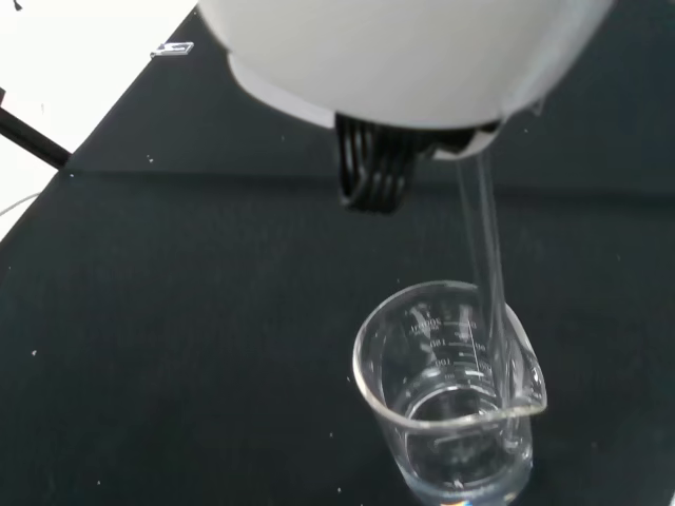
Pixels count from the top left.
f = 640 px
| measured distance pixel (628, 430) to pixel (130, 439) (millimetres) | 266 |
| measured distance pixel (142, 212) to pixel (101, 81) (millimetres) | 1807 |
| measured distance pixel (196, 54) to pixel (362, 319) (millimetres) | 383 |
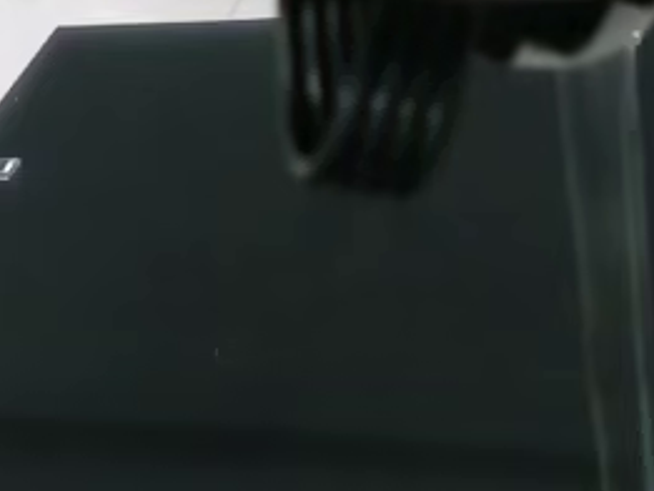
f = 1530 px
| measured distance pixel (294, 389) to pixel (266, 166) (millimetres) | 165 |
| measured distance pixel (542, 489) to pixel (116, 356) (millimetres) | 204 |
| measured distance pixel (301, 199) to pixel (141, 16) (millimetres) | 1737 |
